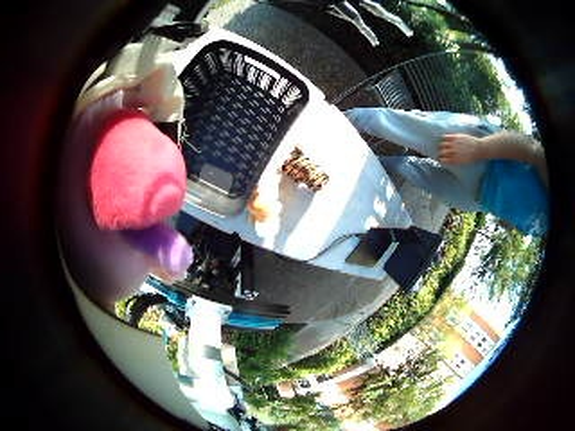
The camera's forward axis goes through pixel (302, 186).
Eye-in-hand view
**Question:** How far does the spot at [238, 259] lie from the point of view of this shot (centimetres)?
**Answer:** Maybe 67.4 cm.

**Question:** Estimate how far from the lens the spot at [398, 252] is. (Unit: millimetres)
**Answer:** I'd estimate 867 mm.

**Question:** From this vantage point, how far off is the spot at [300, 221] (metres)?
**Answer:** Looks like 0.521 m.

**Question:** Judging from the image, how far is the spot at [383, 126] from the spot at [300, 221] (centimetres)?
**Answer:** That's roughly 55.6 cm.

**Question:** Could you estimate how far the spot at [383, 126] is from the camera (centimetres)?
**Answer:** 49.9 cm.

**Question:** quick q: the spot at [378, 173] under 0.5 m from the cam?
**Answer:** no

